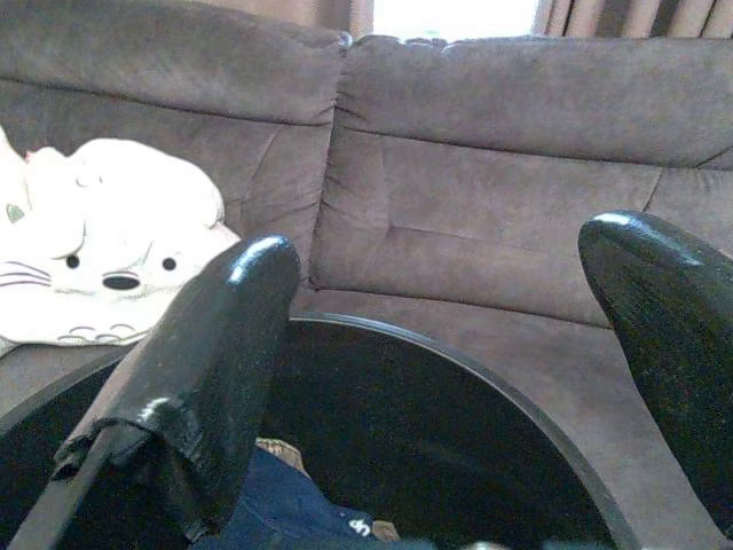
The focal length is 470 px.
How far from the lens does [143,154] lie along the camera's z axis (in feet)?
2.516

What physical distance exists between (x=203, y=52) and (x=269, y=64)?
0.443 ft

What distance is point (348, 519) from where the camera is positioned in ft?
0.985

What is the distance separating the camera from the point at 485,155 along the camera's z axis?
869 millimetres

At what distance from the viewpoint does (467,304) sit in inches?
35.10

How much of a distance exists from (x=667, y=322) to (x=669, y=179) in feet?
3.011

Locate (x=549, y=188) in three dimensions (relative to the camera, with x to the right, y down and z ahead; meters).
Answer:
(0.329, -0.146, 0.848)

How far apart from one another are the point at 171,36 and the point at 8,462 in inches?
36.16

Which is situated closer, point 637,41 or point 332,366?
point 332,366

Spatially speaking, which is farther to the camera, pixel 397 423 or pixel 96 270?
pixel 96 270

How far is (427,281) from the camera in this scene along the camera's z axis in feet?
2.900

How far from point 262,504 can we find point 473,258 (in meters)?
0.656

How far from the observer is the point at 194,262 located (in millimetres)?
665

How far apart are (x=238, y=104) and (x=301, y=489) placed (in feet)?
2.608

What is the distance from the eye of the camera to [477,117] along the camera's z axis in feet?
2.825

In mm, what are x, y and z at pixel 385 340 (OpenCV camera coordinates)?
(12, 51, 328)

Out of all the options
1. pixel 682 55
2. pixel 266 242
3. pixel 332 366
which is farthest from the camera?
pixel 682 55

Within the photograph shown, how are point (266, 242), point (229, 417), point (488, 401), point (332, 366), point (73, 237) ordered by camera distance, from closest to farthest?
point (229, 417) → point (266, 242) → point (488, 401) → point (332, 366) → point (73, 237)

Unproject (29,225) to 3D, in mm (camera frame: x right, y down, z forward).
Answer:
(-461, -59, 629)

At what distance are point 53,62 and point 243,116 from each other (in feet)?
1.360

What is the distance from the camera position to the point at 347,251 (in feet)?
2.965

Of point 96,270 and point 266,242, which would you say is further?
point 96,270

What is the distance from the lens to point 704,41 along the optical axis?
2.693 feet
